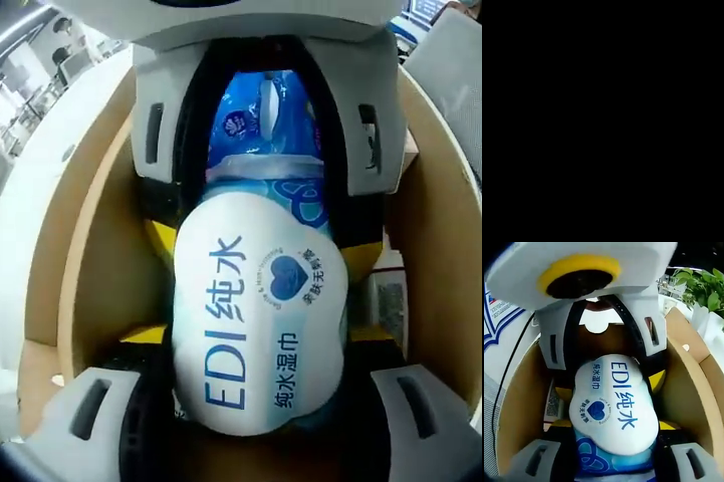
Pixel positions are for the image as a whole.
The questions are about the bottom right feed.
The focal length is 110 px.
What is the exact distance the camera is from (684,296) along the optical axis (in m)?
0.328

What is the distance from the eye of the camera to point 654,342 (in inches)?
3.29

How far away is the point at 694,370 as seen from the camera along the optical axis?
0.261ft

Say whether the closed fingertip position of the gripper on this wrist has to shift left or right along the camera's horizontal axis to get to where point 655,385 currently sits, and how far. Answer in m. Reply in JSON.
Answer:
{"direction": "right", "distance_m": 0.030}

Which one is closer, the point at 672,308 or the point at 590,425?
the point at 590,425

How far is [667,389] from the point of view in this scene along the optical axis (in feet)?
0.292

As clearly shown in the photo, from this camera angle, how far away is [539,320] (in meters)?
0.073

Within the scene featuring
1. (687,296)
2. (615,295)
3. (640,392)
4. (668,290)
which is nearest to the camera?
(615,295)

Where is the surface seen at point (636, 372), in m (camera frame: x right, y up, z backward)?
(0.033, -0.011, -0.104)

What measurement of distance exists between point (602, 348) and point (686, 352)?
120 mm

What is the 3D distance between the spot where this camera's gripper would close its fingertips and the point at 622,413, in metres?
0.057

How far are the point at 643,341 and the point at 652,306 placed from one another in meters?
0.030

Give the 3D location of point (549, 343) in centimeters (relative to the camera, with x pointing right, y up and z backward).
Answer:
(-4.9, 1.7, -8.3)

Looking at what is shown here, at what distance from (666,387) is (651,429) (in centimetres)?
4.9

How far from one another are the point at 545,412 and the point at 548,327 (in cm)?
9.7

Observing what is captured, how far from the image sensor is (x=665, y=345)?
0.082 meters

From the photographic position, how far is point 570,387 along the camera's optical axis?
0.102 metres

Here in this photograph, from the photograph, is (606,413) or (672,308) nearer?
(606,413)

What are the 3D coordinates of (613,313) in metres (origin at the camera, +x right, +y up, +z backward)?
(0.035, 0.196, -0.390)

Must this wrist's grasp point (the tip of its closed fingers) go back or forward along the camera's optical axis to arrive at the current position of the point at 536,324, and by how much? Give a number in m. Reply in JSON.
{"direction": "forward", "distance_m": 1.274}

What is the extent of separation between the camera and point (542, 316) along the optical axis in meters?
0.071

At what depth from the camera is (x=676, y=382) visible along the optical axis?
76 mm

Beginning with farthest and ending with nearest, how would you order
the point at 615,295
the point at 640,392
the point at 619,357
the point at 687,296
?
the point at 687,296, the point at 619,357, the point at 640,392, the point at 615,295

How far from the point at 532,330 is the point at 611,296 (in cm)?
205.7

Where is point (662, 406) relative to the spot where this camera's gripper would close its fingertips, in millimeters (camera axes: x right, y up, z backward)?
(38, 17, 27)

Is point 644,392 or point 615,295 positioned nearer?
point 615,295

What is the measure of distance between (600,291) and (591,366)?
76 mm
